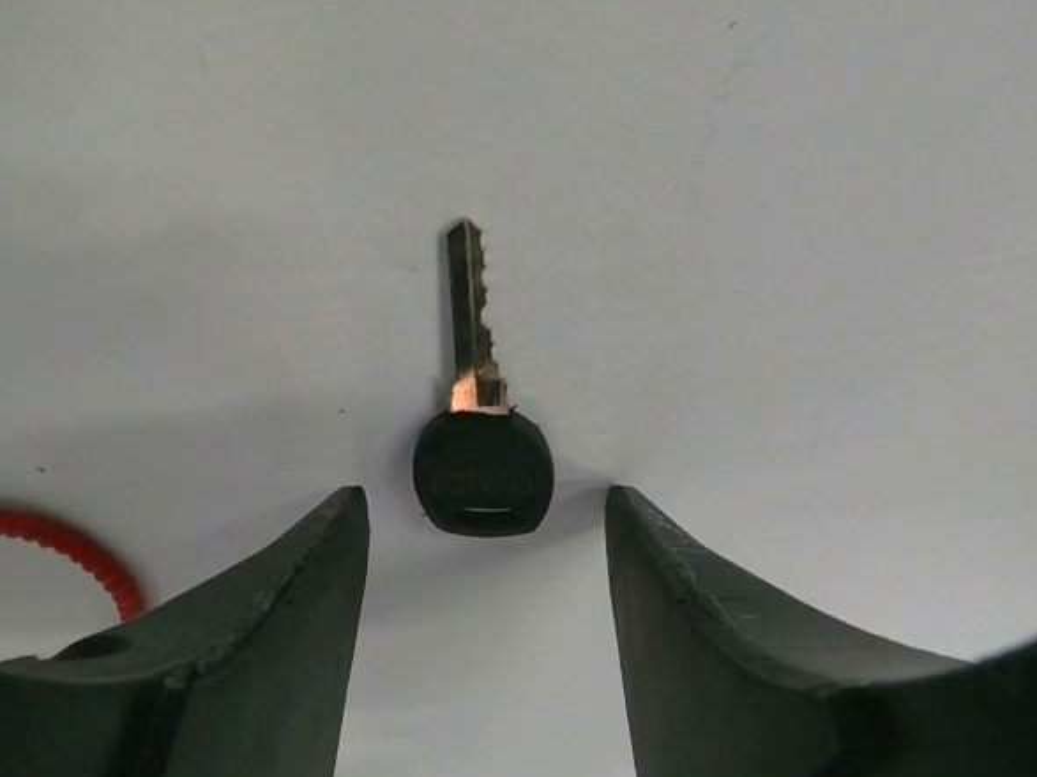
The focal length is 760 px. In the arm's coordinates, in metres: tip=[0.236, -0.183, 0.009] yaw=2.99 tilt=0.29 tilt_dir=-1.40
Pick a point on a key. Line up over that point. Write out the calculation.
Key: pixel (484, 468)
Where the gripper would land: (485, 497)
Offset right in the image ≈ 0.001 m
Offset up in the image ≈ 0.009 m
Image right, in the arm's axes = (cos(yaw), sin(yaw)) = (cos(2.99), sin(2.99)) = (-0.989, 0.151)
Image up, in the arm's axes = (-sin(yaw), cos(yaw)) = (-0.151, -0.989)
Move = offset right * image right + offset up * image up = 0.001 * (-0.989, 0.151) + 0.009 * (-0.151, -0.989) = (-0.002, -0.009) m
New position = tip + move = (0.236, -0.183) + (-0.002, -0.009) = (0.234, -0.192) m
Length of the move = sqrt((-0.002)^2 + (-0.009)^2) = 0.009 m
Lined up before moving (within 0.02 m)? 0.009 < 0.02, so yes
